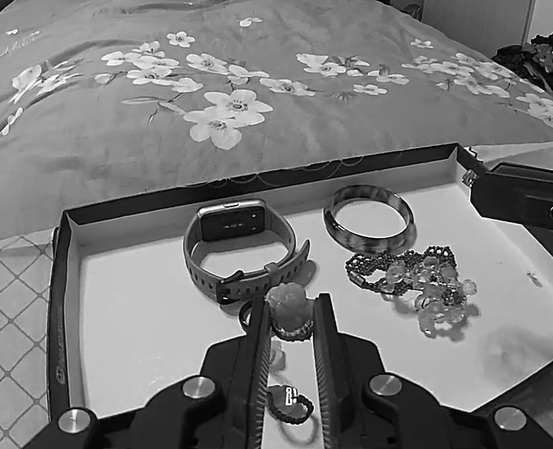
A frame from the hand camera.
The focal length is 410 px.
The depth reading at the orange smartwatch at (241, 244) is 258 mm.
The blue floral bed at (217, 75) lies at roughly 624 mm from the camera.
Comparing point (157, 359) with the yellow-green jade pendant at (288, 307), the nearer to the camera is the yellow-green jade pendant at (288, 307).
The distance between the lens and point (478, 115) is 606 mm.
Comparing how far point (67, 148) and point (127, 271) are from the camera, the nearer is point (127, 271).
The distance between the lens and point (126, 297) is 224 mm.
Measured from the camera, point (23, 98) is 579 mm away.
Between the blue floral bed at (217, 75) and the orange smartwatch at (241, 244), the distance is 451 mm.
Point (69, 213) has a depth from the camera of 235 mm.
